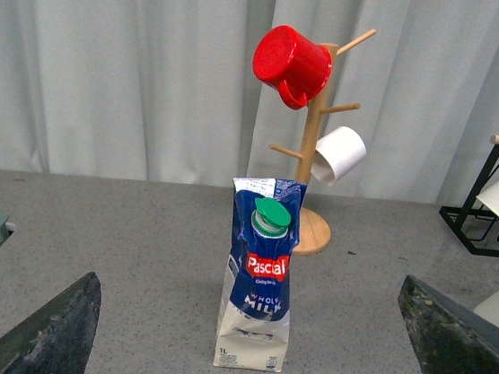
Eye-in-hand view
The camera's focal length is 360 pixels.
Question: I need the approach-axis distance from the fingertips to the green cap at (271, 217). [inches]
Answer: Close to 7in.

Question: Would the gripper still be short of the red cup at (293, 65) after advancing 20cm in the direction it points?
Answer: Yes.

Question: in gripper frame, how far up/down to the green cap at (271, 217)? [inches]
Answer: The gripper should go 3in down.

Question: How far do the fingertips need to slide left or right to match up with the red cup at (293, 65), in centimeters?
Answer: 8cm right or so.

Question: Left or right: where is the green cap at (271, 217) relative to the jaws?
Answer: For the green cap at (271, 217), it's right.

